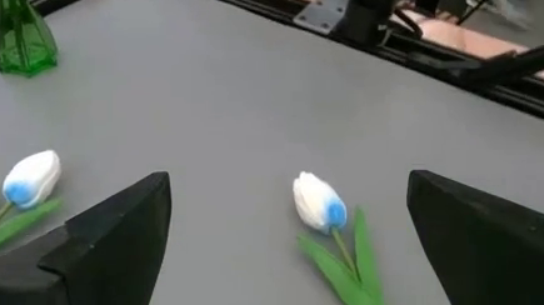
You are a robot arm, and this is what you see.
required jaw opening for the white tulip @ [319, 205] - 3.2 cm
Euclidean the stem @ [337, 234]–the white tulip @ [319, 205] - 2.5 cm
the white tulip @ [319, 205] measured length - 4.9 cm
